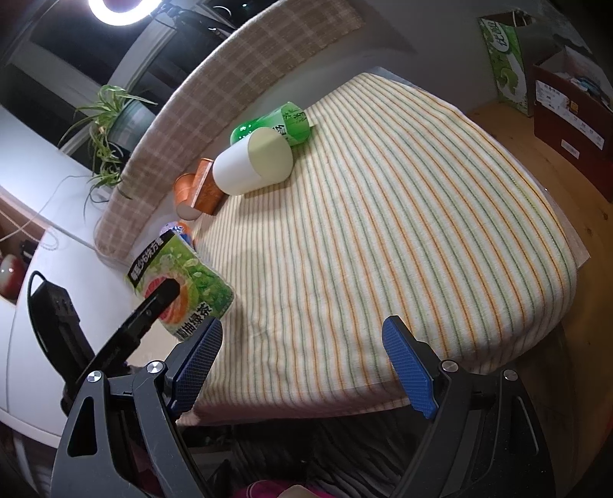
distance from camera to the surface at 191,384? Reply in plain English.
From where the picture was taken, the surface at 191,384 is about 74 millimetres away.
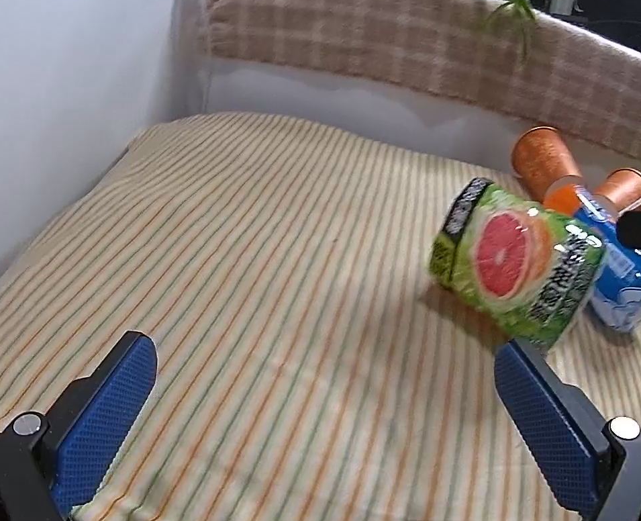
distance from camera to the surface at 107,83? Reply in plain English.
From where the picture was taken, the surface at 107,83 is about 368 millimetres away.
